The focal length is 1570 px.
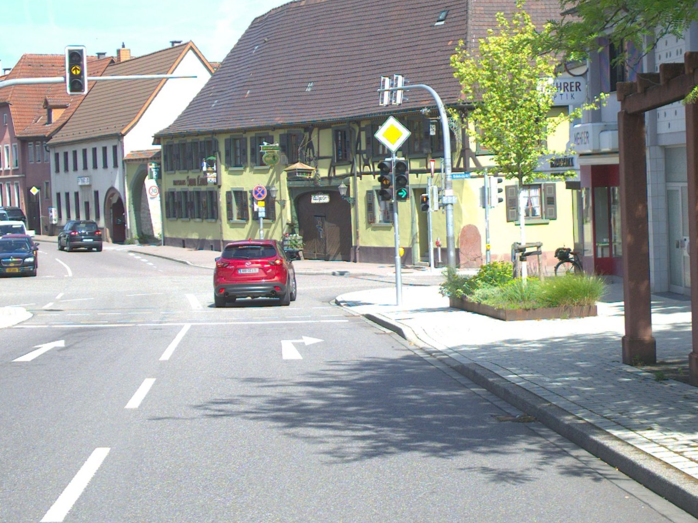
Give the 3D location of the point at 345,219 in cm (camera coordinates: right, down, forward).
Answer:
(-16, -187, 6983)

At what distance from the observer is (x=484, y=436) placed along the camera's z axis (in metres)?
12.4

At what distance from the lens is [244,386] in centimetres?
1666

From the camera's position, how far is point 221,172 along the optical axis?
7556cm

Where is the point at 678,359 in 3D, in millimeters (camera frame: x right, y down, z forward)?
(3574, 1063, 17001)

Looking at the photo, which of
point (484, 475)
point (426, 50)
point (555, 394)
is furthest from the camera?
point (426, 50)

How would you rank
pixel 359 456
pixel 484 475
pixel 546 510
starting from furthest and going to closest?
pixel 359 456 > pixel 484 475 > pixel 546 510

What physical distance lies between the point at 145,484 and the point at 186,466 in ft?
3.06

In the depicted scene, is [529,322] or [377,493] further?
[529,322]

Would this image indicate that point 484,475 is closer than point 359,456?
Yes

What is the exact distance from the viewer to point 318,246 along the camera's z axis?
7074 cm

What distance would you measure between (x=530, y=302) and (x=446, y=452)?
14.5m

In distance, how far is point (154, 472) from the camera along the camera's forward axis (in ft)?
34.3

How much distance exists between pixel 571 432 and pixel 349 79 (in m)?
58.0

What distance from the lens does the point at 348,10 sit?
7288cm

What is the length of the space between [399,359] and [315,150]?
168 ft

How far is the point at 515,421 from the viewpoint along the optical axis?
44.3 ft

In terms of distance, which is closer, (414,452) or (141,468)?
(141,468)

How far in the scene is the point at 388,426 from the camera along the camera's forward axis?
42.9 feet

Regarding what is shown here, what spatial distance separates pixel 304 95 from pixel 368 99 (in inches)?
248

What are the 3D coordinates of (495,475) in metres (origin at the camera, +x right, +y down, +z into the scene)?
(0.98, 1.41, 10.41)

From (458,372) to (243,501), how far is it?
30.2 ft

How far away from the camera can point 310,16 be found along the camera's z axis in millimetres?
75550
